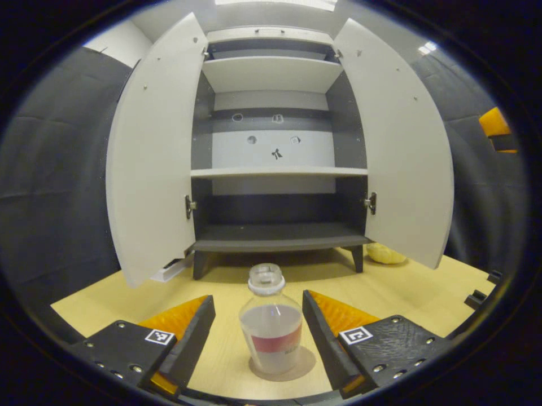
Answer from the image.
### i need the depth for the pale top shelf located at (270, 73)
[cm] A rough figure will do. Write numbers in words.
fifty-four centimetres

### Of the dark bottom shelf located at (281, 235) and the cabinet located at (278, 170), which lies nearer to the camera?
the cabinet

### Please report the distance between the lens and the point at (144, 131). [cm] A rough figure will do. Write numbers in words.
twenty-two centimetres

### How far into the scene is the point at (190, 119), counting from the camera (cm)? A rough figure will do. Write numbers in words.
forty-one centimetres

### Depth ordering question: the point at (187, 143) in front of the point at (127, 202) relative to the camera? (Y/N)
N

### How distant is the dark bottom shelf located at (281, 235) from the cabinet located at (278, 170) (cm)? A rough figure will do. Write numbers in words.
twenty-three centimetres

